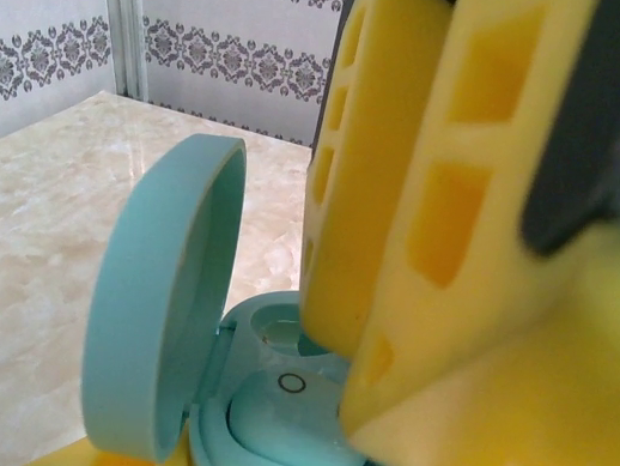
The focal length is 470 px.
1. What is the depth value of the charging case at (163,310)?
about 5.3 cm
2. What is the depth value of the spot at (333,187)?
about 7.4 cm
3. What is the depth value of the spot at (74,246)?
about 44.3 cm
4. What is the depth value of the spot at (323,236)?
about 7.4 cm
